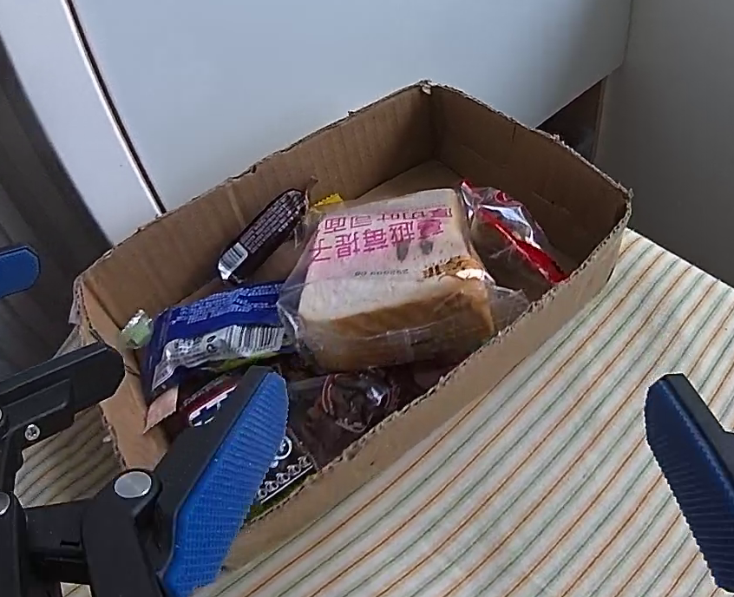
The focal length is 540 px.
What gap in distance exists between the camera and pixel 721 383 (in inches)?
8.92

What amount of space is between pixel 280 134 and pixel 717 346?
30.5 centimetres

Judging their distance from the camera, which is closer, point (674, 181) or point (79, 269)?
point (79, 269)

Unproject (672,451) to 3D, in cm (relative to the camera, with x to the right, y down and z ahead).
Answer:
(5.8, 3.2, 9.0)

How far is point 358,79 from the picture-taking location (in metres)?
0.370

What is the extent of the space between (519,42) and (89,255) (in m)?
0.452

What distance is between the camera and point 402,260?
228 mm

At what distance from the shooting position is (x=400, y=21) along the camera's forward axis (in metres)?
0.360

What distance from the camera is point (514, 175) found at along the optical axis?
11.87 inches

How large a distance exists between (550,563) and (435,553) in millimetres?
50

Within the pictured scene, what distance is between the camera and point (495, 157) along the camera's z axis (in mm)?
308

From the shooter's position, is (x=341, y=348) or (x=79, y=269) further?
(x=79, y=269)

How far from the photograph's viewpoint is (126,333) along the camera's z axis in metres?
0.274

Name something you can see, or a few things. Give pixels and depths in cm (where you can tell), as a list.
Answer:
- cardboard box (573, 259)
- dark bar (265, 233): 28.7 cm
- red-trimmed pack (512, 233): 23.2 cm
- striped cloth (547, 554): 20.3 cm
- blue wrapper (217, 324): 26.0 cm

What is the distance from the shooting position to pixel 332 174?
324mm

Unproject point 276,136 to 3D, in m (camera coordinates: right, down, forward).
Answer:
(-0.065, -0.109, 0.353)

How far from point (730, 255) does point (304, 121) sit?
669 millimetres

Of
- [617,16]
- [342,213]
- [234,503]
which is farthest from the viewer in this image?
[617,16]
